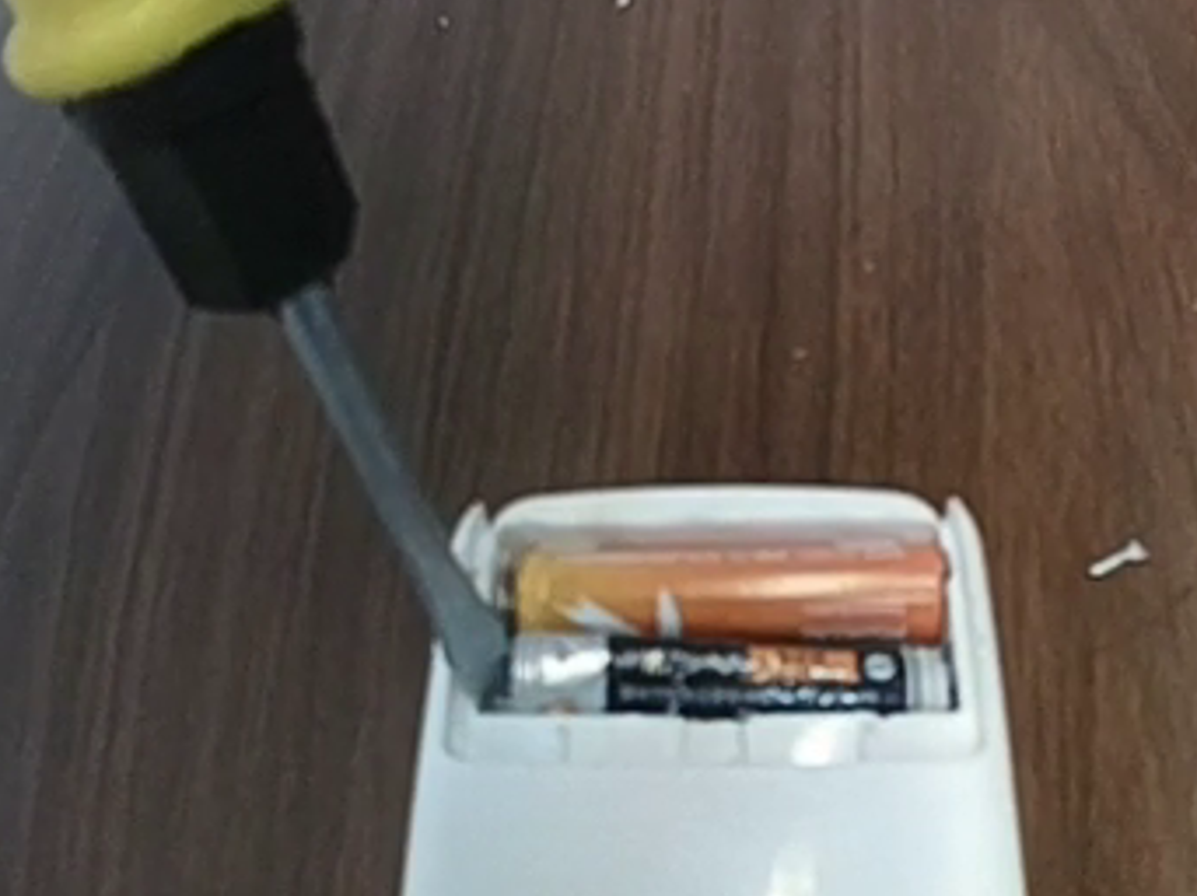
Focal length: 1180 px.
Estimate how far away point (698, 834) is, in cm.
9.7
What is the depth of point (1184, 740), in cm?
11.1
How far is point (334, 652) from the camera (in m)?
0.159
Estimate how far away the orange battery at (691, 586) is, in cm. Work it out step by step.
Real size ≈ 4.3 cm
Edges: (516, 584), (943, 590)
Size in pixels = sqrt((943 - 516)^2 + (590 - 584)^2) = 427 px
Depth = focal length * real size / size in pixels = 1180 * 4.3 / 427 = 11.9 cm
